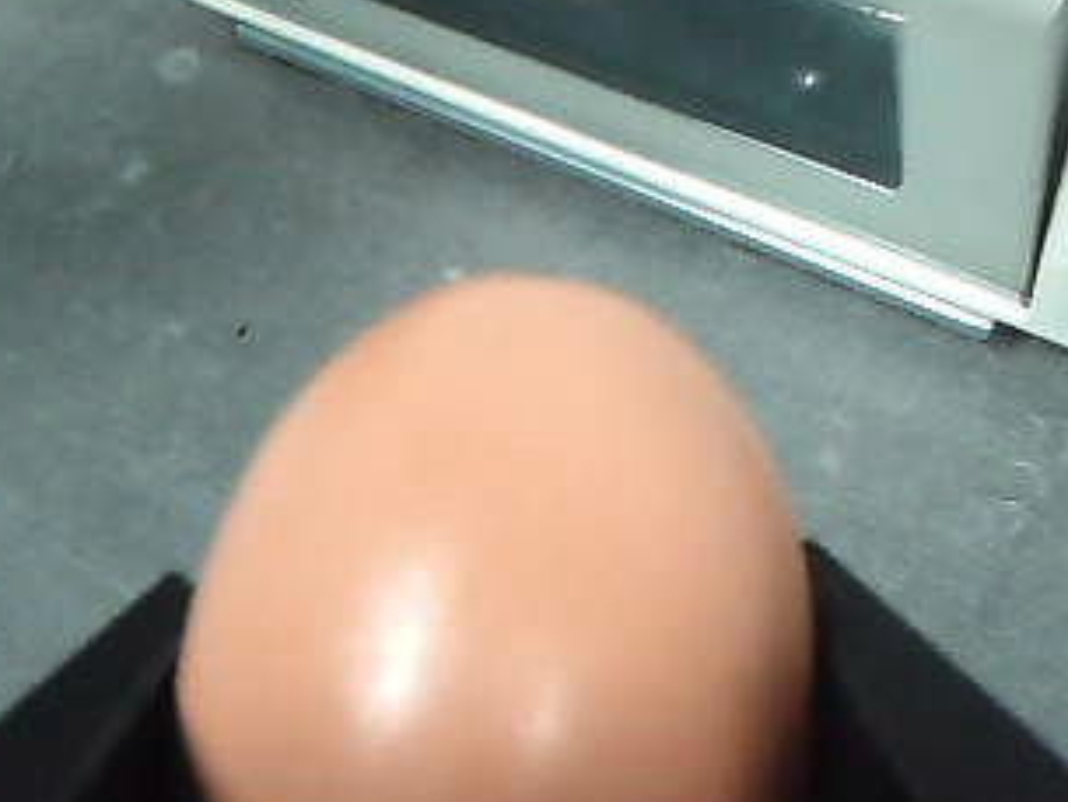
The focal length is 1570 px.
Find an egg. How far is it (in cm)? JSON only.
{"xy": [498, 663], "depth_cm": 8.7}
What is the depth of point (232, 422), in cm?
47.0
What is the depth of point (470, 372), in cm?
10.1
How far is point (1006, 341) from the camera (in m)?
0.448
